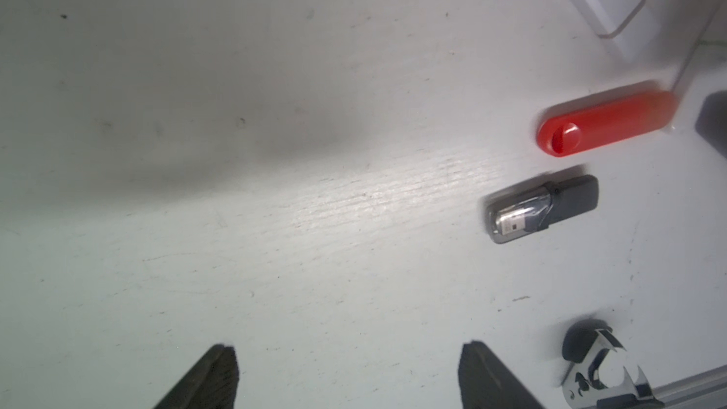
### Measure the width of the red drive at (607, 119) from the image. Use inches.
0.7 inches.

### How long is the red drive at (607, 119), as best you can tell? Use inches.
2.7 inches.

### Which one's further back, the black staple remover at (604, 370) or the red drive at (607, 119)?
The black staple remover.

